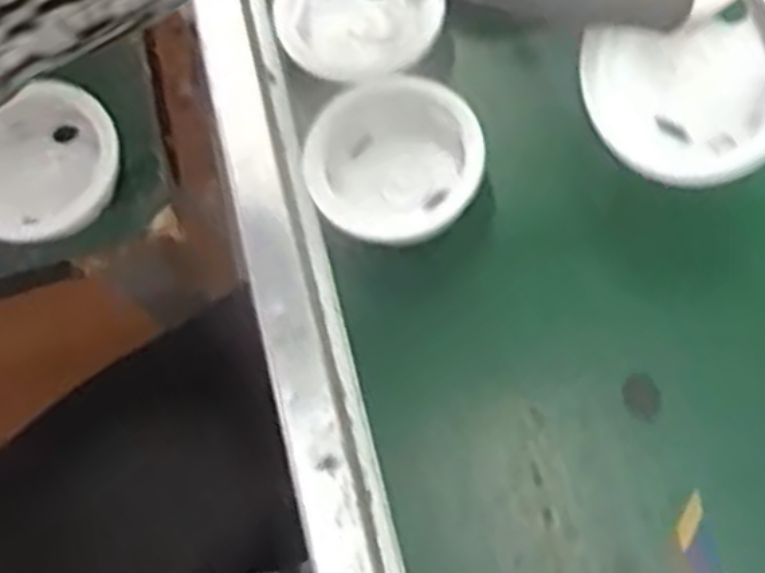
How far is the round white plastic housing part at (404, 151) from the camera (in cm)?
44.1
